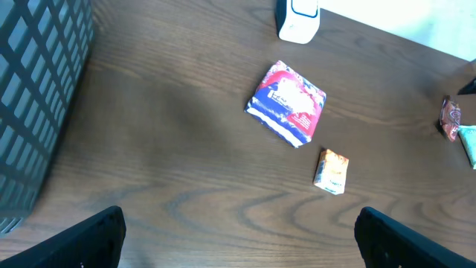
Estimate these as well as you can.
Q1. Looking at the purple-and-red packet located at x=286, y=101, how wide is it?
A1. 14 centimeters

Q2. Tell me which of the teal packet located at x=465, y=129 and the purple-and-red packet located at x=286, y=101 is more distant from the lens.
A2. the teal packet

